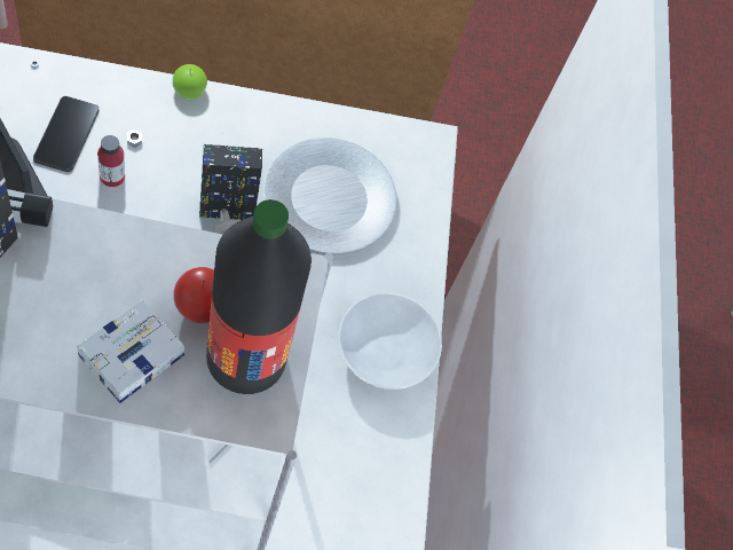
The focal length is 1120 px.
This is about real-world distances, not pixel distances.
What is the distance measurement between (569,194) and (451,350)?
843 millimetres

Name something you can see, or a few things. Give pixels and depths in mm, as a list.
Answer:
- box [131, 351]: 1187 mm

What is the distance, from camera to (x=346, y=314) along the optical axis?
182.5cm

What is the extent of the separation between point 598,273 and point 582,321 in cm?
7.8

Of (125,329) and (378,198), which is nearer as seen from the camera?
(125,329)

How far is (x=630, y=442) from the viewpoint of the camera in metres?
1.307

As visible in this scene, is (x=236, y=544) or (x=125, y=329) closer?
(x=125, y=329)

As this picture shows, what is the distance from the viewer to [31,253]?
1.250 m

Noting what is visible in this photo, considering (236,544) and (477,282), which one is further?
(477,282)

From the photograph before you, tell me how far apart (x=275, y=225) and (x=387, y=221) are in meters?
1.009

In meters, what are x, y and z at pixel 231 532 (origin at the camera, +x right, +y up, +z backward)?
(-0.201, -0.384, -1.679)

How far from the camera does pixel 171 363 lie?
1212mm

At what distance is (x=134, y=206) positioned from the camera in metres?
1.912

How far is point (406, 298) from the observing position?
1858 millimetres

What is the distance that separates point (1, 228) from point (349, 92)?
1.416 m

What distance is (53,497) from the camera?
165.9 cm

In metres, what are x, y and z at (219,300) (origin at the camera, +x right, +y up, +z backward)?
(-0.138, -0.024, -1.058)

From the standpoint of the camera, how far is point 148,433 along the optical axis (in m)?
1.452
